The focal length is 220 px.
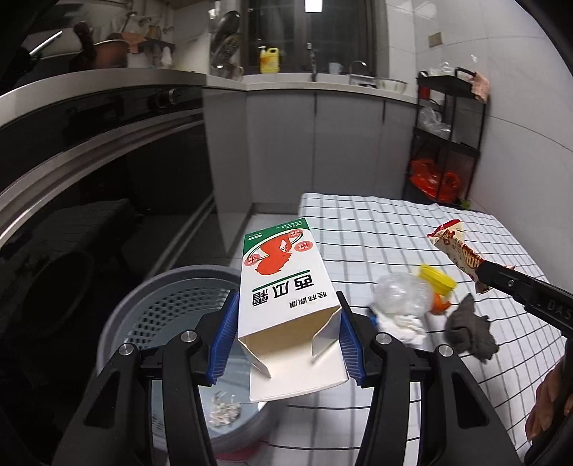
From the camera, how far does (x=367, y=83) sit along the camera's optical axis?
1.16 metres

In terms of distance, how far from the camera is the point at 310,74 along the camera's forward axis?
1.21 m

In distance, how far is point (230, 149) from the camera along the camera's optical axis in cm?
84.1

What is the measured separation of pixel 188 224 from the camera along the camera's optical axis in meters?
0.57

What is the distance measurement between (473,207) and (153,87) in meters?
1.21

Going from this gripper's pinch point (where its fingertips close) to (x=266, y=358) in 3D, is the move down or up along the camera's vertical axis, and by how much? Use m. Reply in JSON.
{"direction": "down", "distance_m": 0.024}

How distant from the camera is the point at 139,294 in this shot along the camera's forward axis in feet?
0.89

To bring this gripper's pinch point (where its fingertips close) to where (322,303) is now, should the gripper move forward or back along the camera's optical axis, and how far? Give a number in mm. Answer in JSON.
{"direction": "back", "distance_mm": 37}

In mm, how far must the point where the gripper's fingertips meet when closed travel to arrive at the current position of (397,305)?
158

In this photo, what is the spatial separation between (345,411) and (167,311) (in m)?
0.31

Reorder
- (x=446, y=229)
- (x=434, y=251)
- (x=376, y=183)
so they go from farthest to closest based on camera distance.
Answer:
(x=376, y=183) → (x=434, y=251) → (x=446, y=229)

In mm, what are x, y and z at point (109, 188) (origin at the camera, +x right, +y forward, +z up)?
(-299, 272, 87)

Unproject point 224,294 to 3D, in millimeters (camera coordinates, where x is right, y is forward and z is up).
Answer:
(-99, 330, -86)

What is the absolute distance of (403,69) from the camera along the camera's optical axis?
39.04 inches

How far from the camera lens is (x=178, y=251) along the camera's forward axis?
0.53 meters

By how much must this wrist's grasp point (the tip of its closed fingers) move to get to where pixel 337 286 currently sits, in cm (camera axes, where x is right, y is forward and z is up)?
(7.5, 18.4, -3.4)

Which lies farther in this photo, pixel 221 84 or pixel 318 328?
pixel 221 84

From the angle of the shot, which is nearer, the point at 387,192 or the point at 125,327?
the point at 125,327

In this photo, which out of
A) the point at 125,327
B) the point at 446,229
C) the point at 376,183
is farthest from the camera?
the point at 376,183

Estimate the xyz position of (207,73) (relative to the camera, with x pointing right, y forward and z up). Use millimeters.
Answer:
(-489, 995, 1018)

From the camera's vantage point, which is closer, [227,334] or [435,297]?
[227,334]

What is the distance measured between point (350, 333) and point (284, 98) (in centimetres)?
113.4

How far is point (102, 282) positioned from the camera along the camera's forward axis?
0.877 feet

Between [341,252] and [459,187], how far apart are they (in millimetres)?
812

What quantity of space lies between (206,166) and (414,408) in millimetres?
761

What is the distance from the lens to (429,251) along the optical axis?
1.233 feet

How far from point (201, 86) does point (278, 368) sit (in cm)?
70.8
